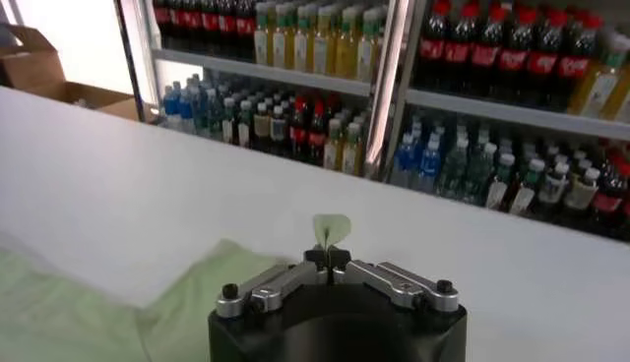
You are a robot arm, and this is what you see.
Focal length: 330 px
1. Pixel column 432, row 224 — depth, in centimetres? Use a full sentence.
Pixel column 432, row 224 appears at a camera distance of 31 centimeters.
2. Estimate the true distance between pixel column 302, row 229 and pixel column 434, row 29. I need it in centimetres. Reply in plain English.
Straight-line distance, pixel column 302, row 229 to pixel column 434, row 29: 83 centimeters.
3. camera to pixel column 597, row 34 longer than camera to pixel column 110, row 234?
Yes.
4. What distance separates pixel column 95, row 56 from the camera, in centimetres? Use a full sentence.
Pixel column 95, row 56 has a depth from the camera of 225 centimeters.
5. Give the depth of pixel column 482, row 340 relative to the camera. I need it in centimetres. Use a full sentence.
The distance between the lens and pixel column 482, row 340 is 21 centimeters.
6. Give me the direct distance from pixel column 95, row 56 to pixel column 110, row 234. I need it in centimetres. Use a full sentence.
A straight line from pixel column 95, row 56 to pixel column 110, row 234 would be 258 centimeters long.
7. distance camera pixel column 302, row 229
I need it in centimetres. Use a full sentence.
Measured from the camera, pixel column 302, row 229 is 30 centimeters away.
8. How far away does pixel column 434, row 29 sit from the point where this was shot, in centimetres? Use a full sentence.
From the viewpoint of this photo, pixel column 434, row 29 is 90 centimeters away.
